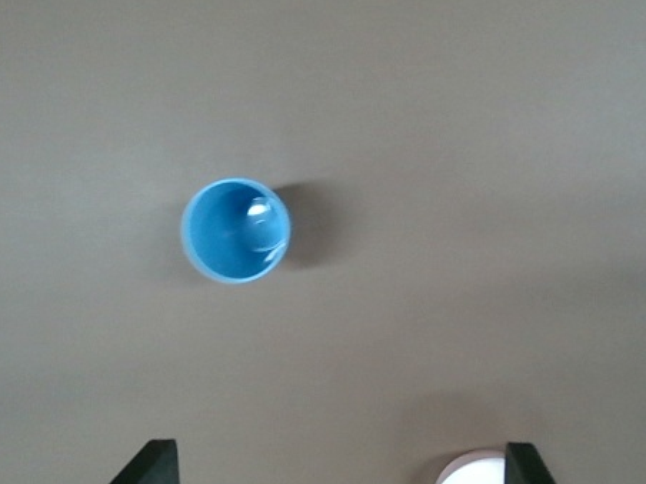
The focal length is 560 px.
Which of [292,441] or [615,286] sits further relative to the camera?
[292,441]

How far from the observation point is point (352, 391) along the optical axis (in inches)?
21.64

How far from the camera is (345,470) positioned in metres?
0.56

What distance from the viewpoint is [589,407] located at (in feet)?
1.74

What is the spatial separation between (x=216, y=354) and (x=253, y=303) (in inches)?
2.55

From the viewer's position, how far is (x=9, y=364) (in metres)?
0.58

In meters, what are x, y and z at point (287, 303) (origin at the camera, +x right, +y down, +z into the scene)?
(-0.033, 0.061, 0.546)

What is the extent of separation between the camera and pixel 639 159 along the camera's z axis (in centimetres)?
50.3

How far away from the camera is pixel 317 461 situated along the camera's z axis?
56.0 centimetres

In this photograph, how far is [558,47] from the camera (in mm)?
500

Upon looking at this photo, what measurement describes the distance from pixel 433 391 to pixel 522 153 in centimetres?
24.9

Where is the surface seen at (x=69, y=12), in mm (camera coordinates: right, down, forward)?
(-230, -209, 536)

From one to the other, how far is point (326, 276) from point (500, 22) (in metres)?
0.29

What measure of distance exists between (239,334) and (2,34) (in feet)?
1.15

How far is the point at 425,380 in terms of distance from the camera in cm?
54.2

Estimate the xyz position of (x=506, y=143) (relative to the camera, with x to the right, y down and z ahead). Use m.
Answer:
(0.174, -0.093, 0.513)

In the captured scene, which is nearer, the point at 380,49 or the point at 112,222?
the point at 380,49

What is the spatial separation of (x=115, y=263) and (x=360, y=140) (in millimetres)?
266

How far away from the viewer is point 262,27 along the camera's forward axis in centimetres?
52.2

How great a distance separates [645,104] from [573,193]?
0.10 metres
